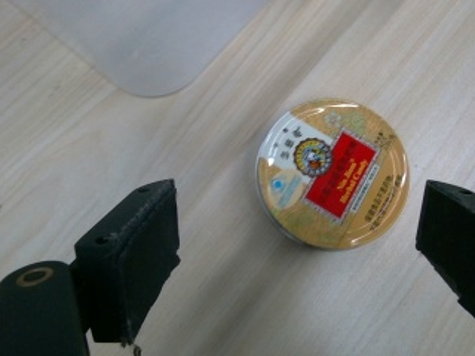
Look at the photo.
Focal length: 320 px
1. 20 centimeters wide hole, the small round tin near column 334, row 174 pass or not
a) Yes b) No
a)
2. Work out how far the small round tin near column 334, row 174 is from the camera's viewpoint.
a) 14.4 centimeters b) 48.3 centimeters c) 7.9 centimeters d) 26.4 centimeters
a)
